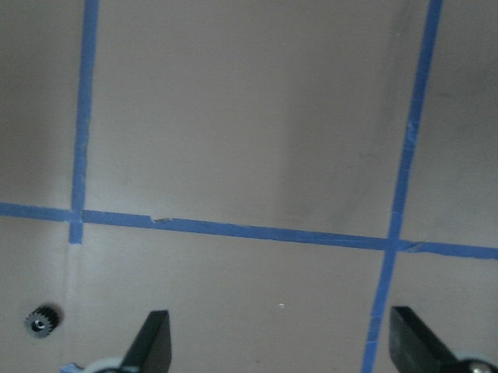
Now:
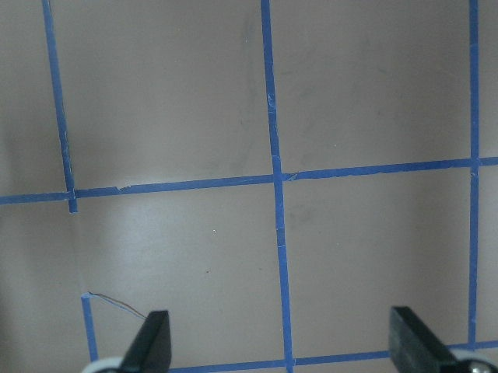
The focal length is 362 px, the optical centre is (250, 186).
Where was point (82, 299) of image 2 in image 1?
[62, 371]
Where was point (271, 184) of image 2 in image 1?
[381, 252]
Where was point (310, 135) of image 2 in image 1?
[453, 193]
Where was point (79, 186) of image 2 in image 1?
[92, 205]
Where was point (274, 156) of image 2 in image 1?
[395, 213]
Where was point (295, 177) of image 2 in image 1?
[417, 248]
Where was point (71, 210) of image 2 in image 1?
[71, 239]
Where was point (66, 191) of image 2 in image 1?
[70, 209]
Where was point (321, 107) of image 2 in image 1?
[480, 155]
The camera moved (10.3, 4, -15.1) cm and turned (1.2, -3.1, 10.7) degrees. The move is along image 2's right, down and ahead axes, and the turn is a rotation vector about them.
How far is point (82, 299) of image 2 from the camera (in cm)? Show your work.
Match in image 1: (62, 371)
Lens distortion: small
Without the rotation = (62, 371) rotated by (-1.2, 3.1, -10.7) degrees = (121, 406)
Parallax in y = 406 − 299 = 107 px
Pixels from centre = 406 − 186 = 220 px
Depth = (focal length × move down − pixels from centre × move ahead) ÷ parallax = (362 × 4 − 220 × (-15.1)) ÷ 107 = (1448 − (-3322)) ÷ 107 = 4770 ÷ 107 = 44.6 cm
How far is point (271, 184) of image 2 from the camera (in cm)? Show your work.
Match in image 1: (381, 252)
Lens distortion: small
Without the rotation = (381, 252) rotated by (-1.2, 3.1, -10.7) degrees = (415, 233)
Parallax in x = 415 − 271 = 144 px
Pixels from centre = 415 − 250 = 165 px
Depth = (focal length × move right − pixels from centre × move ahead) ÷ parallax = (362 × 10.3 − 165 × (-15.1)) ÷ 144 = (3728.6 − (-2491.5)) ÷ 144 = 6220.1 ÷ 144 = 43.2 cm
